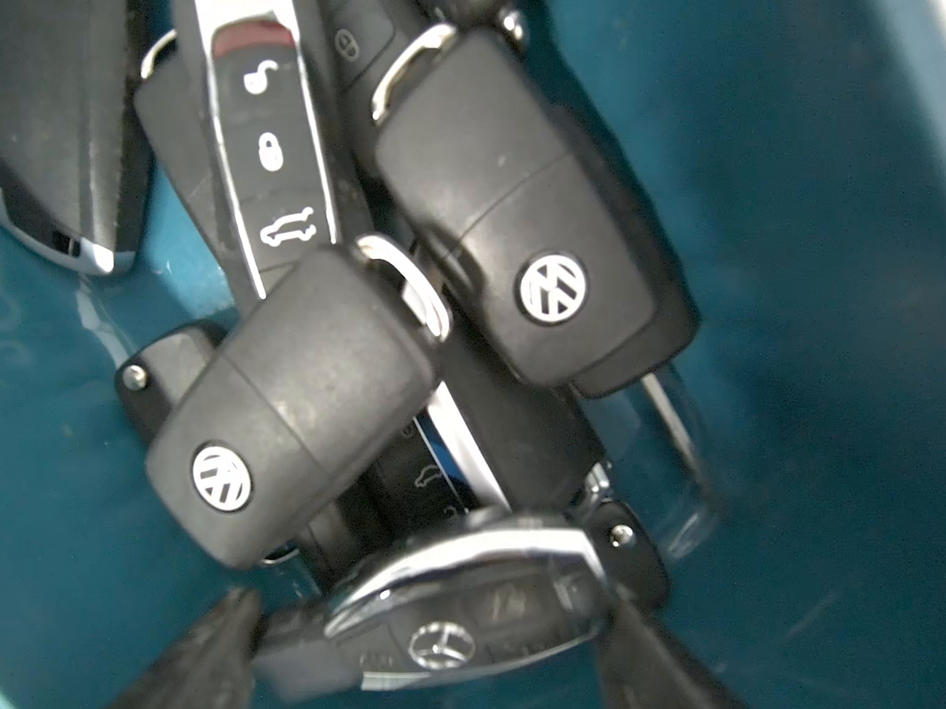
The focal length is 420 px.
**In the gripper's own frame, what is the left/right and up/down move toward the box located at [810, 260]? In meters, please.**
right 0.073; up 0.070

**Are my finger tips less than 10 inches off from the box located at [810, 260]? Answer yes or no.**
Yes

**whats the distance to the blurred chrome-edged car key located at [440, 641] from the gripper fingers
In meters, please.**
0.016

